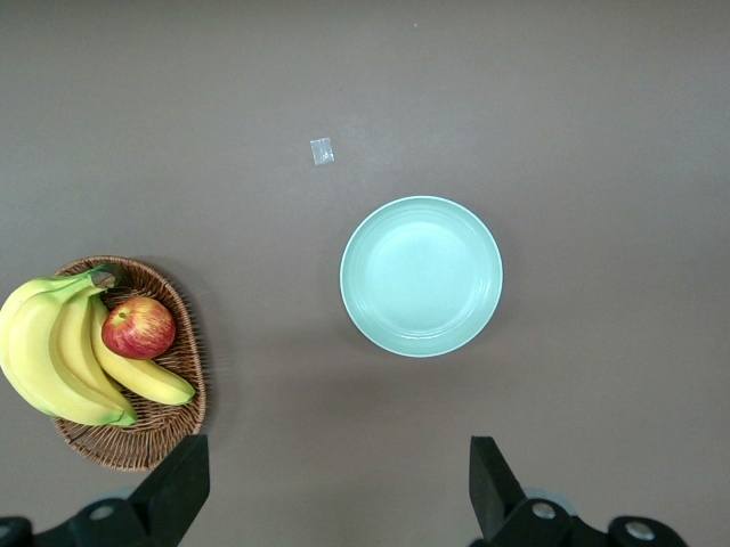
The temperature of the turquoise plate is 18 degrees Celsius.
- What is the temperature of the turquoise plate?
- The temperature of the turquoise plate is 18 degrees Celsius.
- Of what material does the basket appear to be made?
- Woven wicker
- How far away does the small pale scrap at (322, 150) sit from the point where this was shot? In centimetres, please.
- ~54.6 centimeters
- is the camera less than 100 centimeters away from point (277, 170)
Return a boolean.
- true
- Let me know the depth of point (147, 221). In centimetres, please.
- ~56.0 centimeters
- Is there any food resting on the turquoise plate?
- No, the turquoise plate is empty.
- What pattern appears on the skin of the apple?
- Red and yellow mottled streaks
